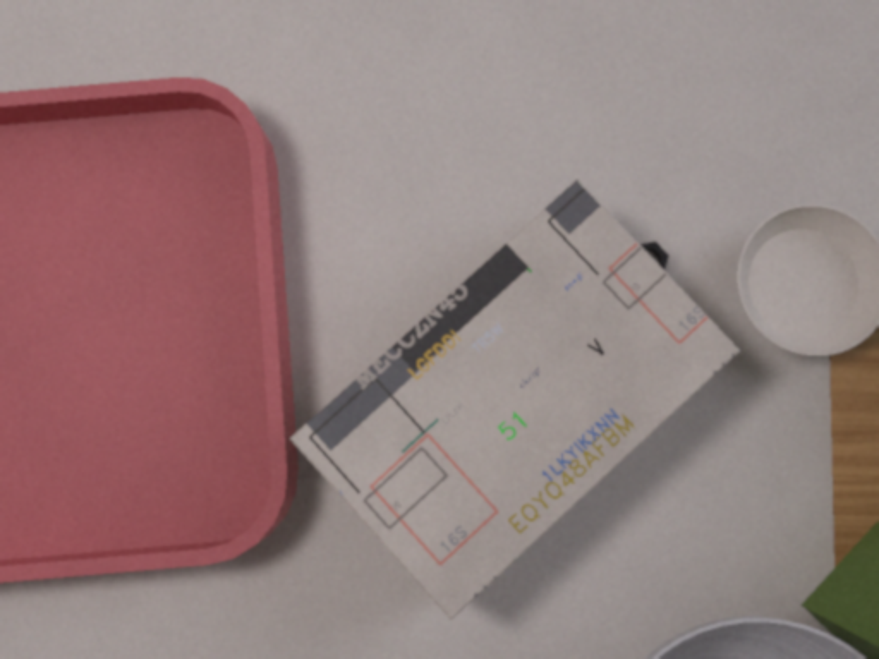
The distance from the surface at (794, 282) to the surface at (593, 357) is 0.120 m.
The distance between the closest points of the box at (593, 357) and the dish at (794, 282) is 0.024 m.
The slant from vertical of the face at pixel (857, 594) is 0 deg.
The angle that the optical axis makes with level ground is 85 deg.
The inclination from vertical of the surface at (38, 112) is 1 deg.
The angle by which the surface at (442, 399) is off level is 0 deg.
